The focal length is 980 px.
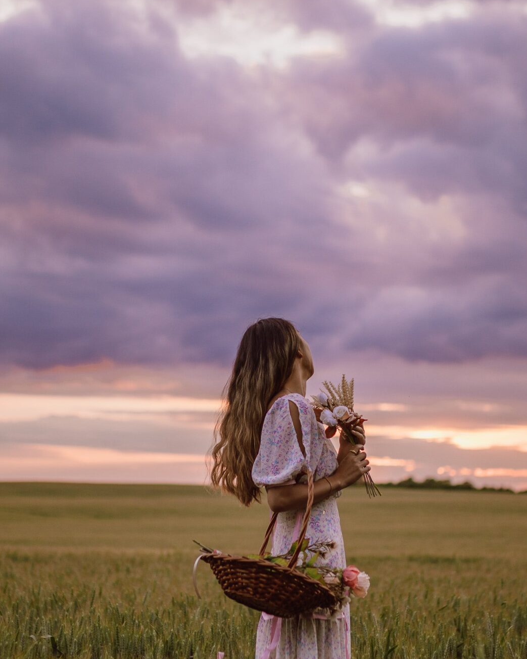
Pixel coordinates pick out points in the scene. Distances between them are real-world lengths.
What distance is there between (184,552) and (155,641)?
42.8 feet

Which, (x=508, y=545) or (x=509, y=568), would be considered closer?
(x=509, y=568)

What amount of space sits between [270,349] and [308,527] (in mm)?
886

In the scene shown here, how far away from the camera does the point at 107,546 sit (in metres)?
22.7

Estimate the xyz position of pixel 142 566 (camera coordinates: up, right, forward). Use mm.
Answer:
(-3764, -1905, 15984)

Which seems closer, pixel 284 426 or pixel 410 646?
pixel 284 426

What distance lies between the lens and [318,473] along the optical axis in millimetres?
4833

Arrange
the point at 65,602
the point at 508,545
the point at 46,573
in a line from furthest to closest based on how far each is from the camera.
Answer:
the point at 508,545
the point at 46,573
the point at 65,602

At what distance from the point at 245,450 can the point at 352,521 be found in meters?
31.1

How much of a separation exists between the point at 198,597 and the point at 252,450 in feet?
9.99

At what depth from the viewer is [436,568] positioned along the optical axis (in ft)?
57.0

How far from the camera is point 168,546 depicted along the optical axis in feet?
77.8

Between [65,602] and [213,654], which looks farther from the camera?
[65,602]

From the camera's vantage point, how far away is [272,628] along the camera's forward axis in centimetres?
504

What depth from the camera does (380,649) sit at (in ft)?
20.6

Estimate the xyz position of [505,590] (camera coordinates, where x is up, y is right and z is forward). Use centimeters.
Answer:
(-347, 323, 1324)

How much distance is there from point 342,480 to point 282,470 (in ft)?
1.03

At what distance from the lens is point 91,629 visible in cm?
738

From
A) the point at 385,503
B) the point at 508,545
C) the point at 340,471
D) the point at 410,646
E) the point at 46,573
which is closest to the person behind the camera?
the point at 340,471

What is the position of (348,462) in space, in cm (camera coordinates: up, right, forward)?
(-62, 40, 460)

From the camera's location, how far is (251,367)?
4.97 m

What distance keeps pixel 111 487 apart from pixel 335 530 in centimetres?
5337

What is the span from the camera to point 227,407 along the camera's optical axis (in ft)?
16.9
